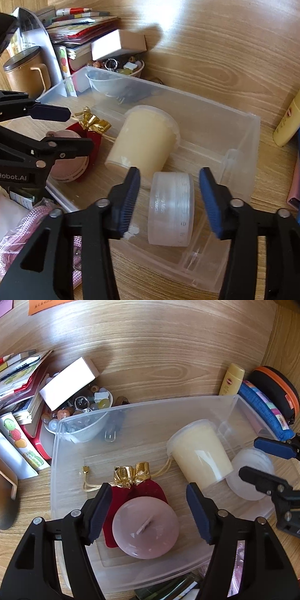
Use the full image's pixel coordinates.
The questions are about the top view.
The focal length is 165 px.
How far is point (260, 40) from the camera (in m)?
0.19
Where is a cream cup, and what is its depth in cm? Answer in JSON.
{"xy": [144, 146], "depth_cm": 14.6}
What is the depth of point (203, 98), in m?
0.18
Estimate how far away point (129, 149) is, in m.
0.14
